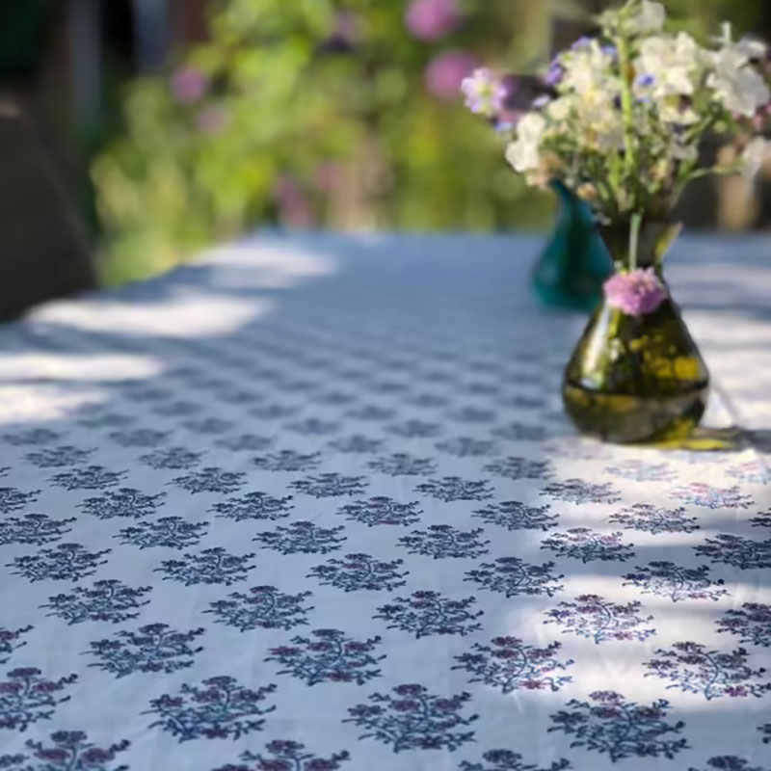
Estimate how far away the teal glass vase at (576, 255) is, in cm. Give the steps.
Opposite edges: (576, 194), (549, 307)
True size: about 19.4 cm
Size in the image = sqrt((576 - 549)^2 + (307 - 194)^2) = 116 px
Focal length: about 1380 px
Depth = focal length * true size / size in the image = 1380 * 19.4 / 116 = 230.8 cm
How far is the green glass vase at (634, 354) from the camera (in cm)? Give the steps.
Opposite edges: (642, 223), (642, 443)
True size: about 23.8 cm
Size in the image = 443 - 223 = 220 px
Depth = focal length * true size / size in the image = 1380 * 23.8 / 220 = 149.3 cm
